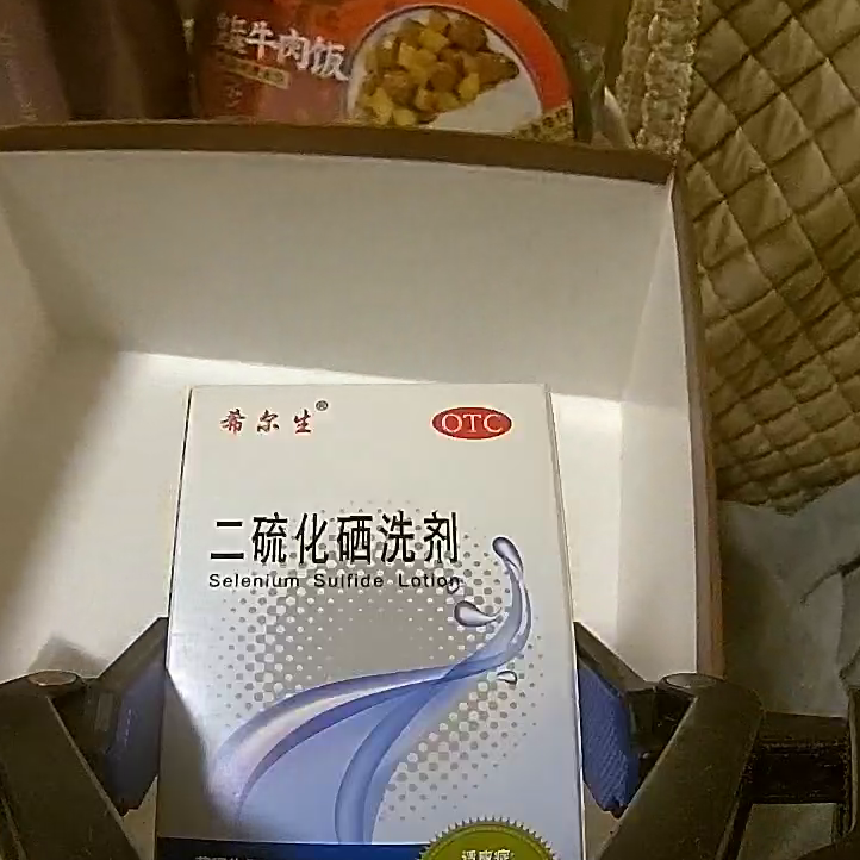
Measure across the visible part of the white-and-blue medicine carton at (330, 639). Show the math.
Physical size ≈ 5.6 cm
Edge pixels: (167, 638), (574, 641)
Size in pixels = √((574 - 167)² + (641 - 638)²) = 407 px
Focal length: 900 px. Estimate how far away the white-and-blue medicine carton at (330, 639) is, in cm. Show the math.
Distance = focal length × physical size / size in pixels = 900 × 5.6 / 407 = 12.4 cm
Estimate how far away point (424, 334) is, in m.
0.331
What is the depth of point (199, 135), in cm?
28.0
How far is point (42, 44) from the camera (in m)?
0.365
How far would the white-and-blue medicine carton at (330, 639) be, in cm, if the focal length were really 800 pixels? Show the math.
Distance = focal length × physical size / size in pixels = 800 × 5.6 / 407 = 11.0 cm
